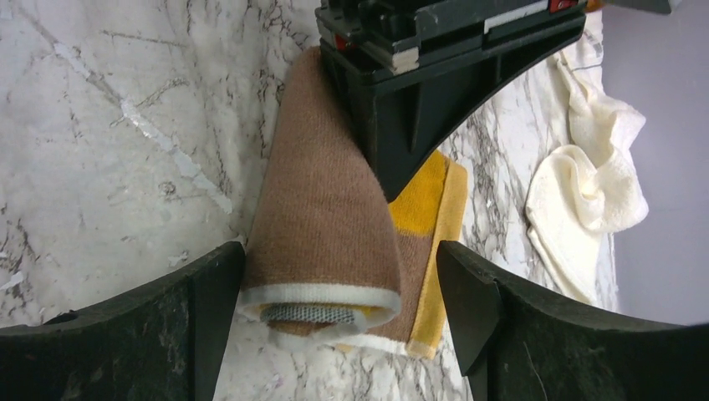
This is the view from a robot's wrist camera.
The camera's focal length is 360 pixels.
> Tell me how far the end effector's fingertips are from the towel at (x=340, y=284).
21 millimetres
